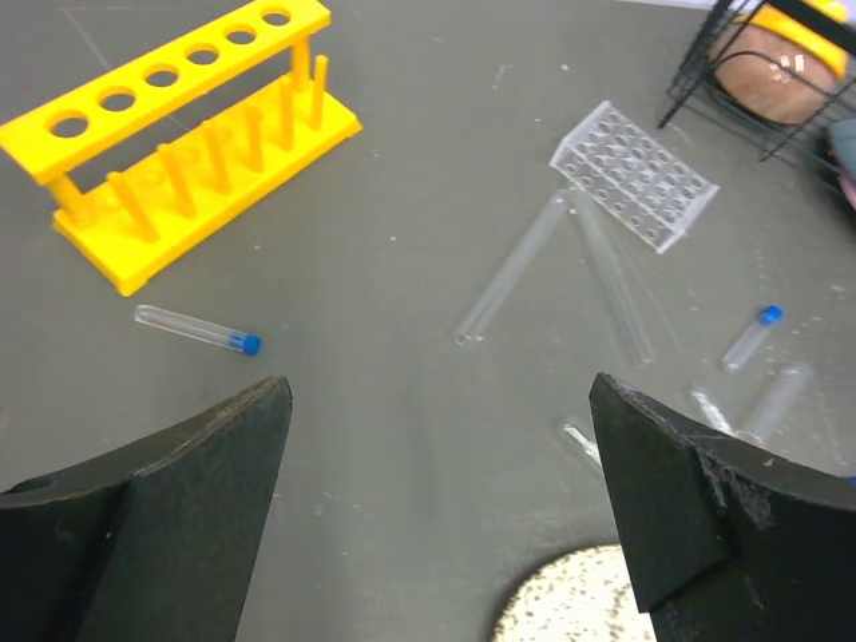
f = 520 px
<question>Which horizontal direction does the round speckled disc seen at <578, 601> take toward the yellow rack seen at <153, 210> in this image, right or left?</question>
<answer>left</answer>
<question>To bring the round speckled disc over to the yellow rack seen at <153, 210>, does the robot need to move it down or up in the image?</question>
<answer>up</answer>
